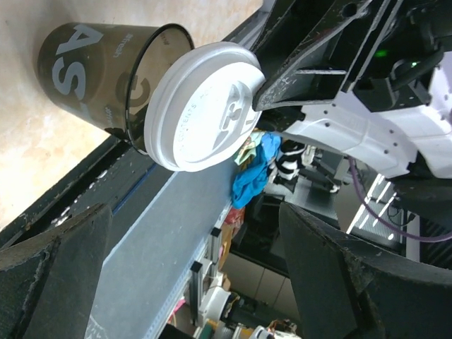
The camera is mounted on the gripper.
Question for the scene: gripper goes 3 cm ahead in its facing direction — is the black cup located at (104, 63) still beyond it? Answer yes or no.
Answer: Yes.
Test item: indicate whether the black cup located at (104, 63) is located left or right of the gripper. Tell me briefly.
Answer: The answer is left.
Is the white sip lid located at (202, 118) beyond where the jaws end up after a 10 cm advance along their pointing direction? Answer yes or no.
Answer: No.
